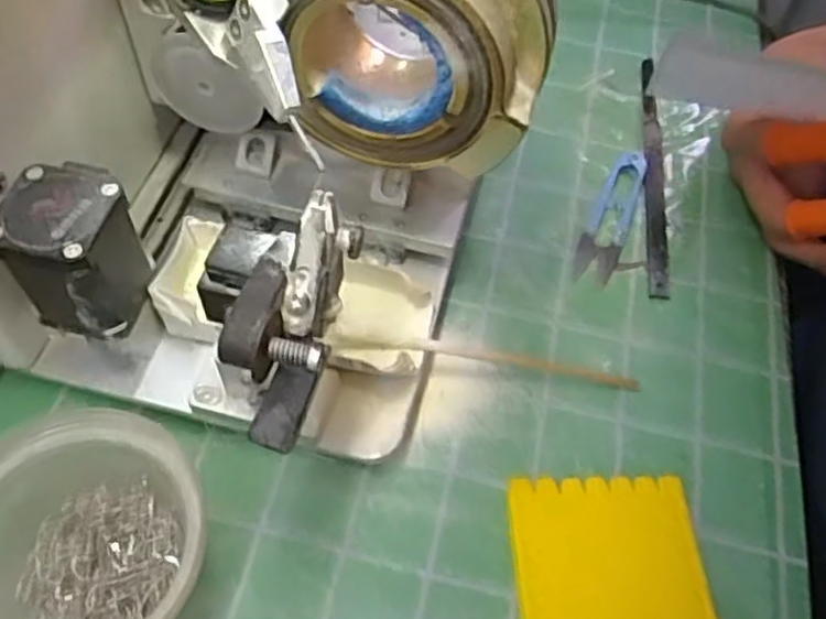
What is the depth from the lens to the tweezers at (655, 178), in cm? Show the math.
Edge pixels: (649, 58), (658, 298)
Real size parallel to the image plane ≈ 15.0 cm
Apparent size = √((658 − 649)² + (298 − 58)²) = 240 px
Focal length ≈ 740 px
Distance = focal length × real size / apparent size = 740 × 15.0 / 240 = 46.2 cm
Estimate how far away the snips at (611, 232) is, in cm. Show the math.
Edge pixels: (643, 154), (599, 281)
Real size parallel to the image plane ≈ 8.0 cm
Apparent size = √((643 − 599)² + (281 − 154)²) = 134 px
Distance = focal length × real size / apparent size = 740 × 8.0 / 134 = 44.2 cm
